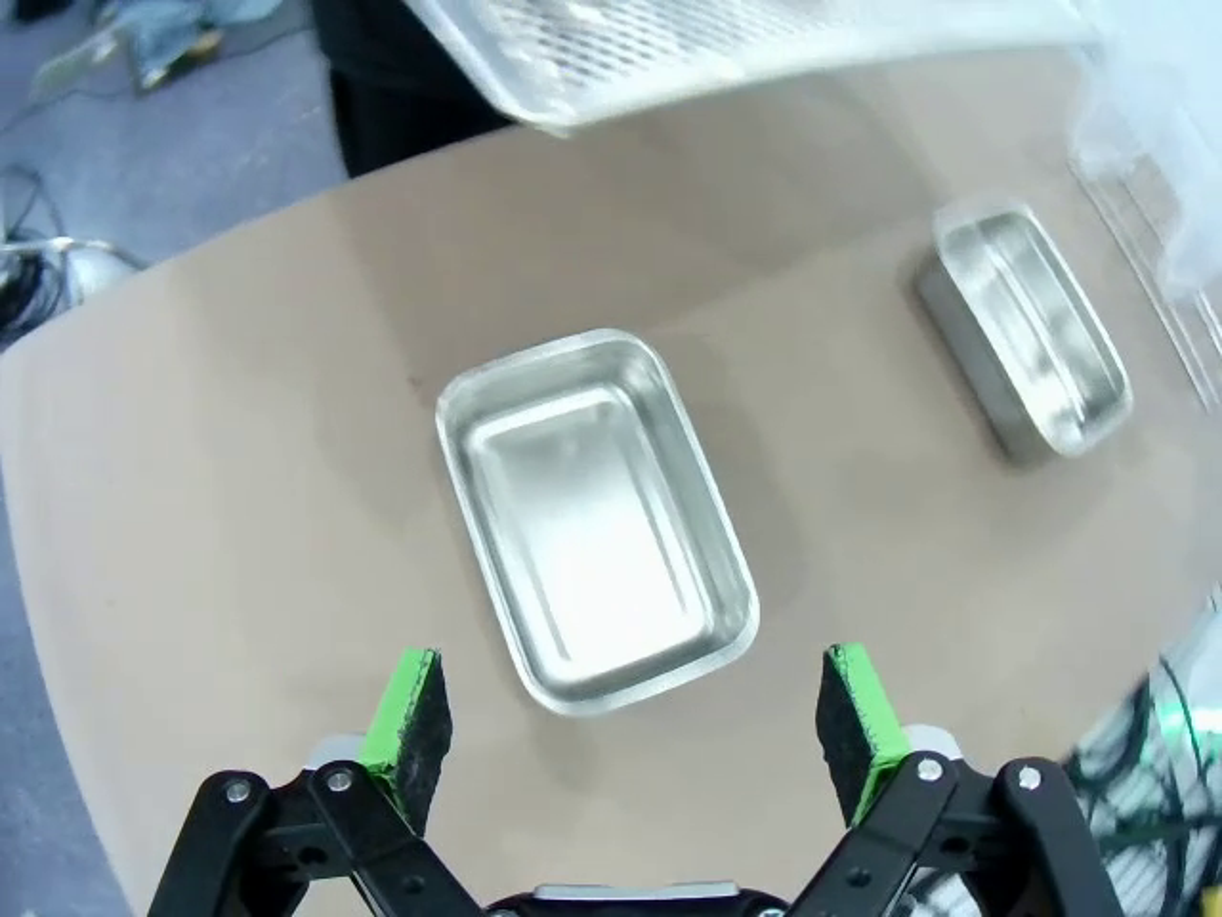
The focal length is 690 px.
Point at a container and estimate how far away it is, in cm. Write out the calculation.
Pixel: (621, 591)
Opposite edges: (533, 349), (659, 693)
Span in the image = sqrt((659 - 533)**2 + (693 - 349)**2) = 366 px
Real span ~ 20.2 cm
Depth = focal length * real span / span in the image = 690 * 20.2 / 366 = 38.1 cm
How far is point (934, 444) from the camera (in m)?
0.44
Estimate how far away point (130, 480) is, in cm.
36.9
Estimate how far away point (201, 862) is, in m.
0.07
